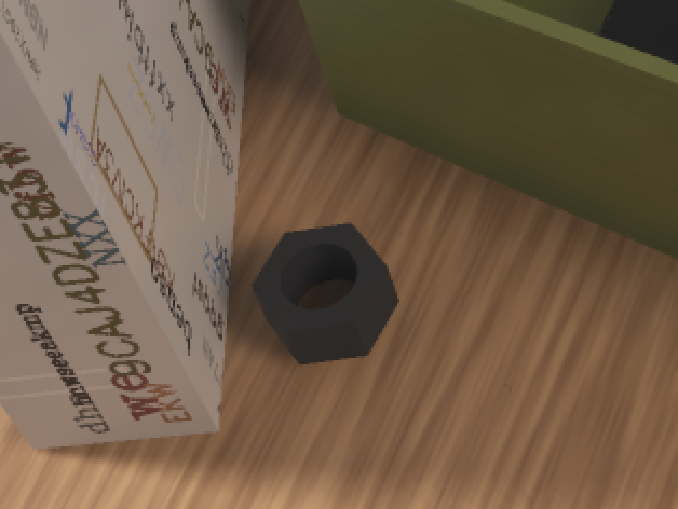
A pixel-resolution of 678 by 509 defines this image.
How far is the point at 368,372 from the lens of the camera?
0.47 meters

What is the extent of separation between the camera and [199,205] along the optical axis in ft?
1.56

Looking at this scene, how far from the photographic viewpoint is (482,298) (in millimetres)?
475

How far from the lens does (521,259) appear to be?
480mm

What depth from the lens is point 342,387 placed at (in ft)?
1.54
